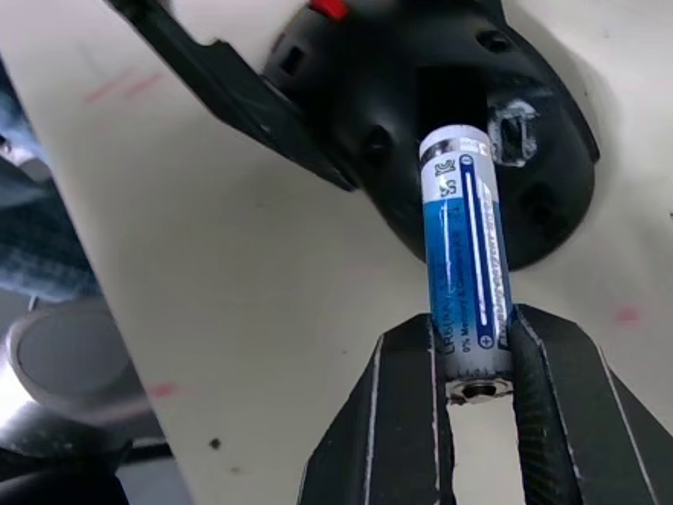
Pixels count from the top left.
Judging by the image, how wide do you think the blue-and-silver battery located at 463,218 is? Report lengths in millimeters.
The true width of the blue-and-silver battery located at 463,218 is 13 millimeters.
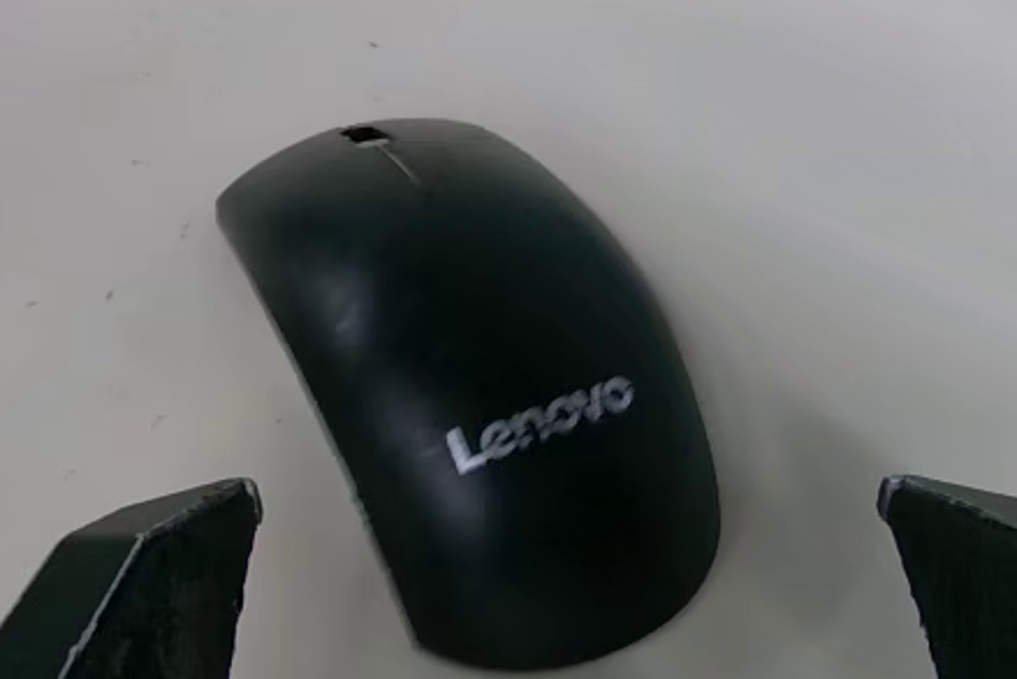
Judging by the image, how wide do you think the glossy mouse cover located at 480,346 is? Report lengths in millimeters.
The true width of the glossy mouse cover located at 480,346 is 53 millimeters.
